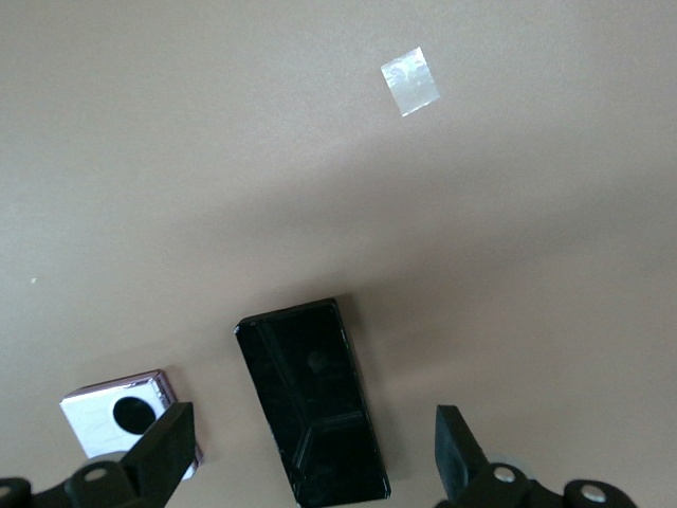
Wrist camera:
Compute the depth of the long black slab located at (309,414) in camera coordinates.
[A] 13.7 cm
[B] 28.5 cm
B
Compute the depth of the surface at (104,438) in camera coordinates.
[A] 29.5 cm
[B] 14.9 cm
A
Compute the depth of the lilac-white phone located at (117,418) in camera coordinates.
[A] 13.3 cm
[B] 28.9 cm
B
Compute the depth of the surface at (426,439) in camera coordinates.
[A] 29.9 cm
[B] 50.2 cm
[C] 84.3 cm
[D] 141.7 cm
A
